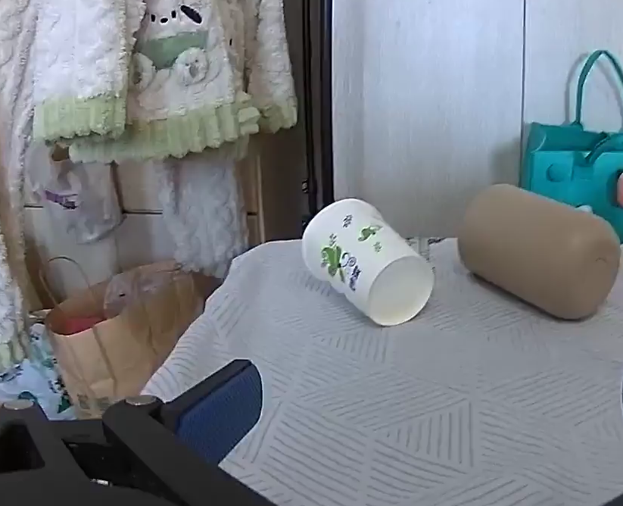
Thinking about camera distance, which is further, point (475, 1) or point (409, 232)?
point (409, 232)

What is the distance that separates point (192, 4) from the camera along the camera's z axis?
0.69 metres

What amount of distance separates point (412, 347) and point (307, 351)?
6.6cm

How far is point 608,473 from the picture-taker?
21.7cm

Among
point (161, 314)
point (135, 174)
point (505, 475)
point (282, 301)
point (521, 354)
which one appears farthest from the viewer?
point (135, 174)

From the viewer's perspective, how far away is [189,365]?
11.85 inches

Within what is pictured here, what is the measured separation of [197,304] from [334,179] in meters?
0.37

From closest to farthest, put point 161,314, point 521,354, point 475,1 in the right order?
point 521,354 < point 475,1 < point 161,314

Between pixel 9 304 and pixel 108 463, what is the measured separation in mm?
836

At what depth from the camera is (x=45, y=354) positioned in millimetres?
1013

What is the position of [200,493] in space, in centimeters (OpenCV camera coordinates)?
(-1.6, 3.2, 7.1)

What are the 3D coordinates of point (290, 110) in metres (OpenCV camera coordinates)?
(-0.041, -0.243, 0.960)

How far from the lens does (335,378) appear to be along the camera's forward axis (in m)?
0.32

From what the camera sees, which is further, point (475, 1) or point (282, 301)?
point (475, 1)

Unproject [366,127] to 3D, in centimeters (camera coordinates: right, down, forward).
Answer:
(9.6, -22.8, 101.2)

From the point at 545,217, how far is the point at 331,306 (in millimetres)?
165

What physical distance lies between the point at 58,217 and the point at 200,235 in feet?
1.41

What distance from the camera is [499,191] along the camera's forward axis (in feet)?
1.34

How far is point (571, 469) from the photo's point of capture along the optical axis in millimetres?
225

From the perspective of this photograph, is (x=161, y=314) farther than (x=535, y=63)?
Yes

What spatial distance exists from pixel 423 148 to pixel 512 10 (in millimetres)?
305

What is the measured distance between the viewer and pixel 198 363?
1.012 feet

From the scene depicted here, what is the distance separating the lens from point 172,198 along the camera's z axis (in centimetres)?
104.6
